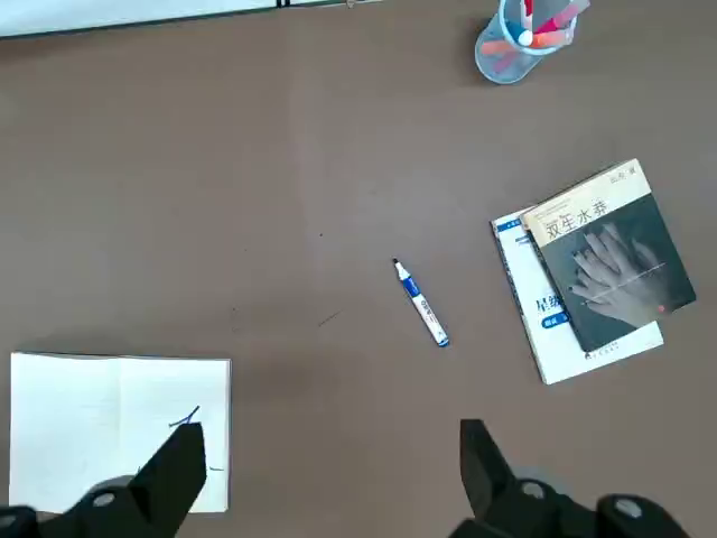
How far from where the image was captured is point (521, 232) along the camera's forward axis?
22.93 inches

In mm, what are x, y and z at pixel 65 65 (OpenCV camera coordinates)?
(-389, -272, 569)

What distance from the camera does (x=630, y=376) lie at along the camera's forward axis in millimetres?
605

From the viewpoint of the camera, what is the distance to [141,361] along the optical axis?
0.578m

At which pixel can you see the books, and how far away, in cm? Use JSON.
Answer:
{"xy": [611, 269], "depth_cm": 57.3}

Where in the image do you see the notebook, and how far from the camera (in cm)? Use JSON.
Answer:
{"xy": [118, 430], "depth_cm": 57.7}

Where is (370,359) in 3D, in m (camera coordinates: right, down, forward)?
(0.014, 0.121, 0.594)

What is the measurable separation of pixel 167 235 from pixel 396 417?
1.303 ft

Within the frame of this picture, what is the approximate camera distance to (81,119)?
0.572 meters

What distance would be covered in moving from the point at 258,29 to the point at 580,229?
503 millimetres

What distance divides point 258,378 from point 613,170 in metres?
0.546

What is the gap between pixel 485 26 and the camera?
0.583 metres

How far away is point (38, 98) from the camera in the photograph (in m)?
0.570

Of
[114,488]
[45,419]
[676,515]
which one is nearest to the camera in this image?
[114,488]

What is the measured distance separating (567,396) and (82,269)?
688 mm

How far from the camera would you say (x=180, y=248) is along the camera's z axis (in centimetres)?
58.2

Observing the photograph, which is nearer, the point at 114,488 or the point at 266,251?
the point at 114,488

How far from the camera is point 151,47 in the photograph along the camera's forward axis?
57.1 centimetres
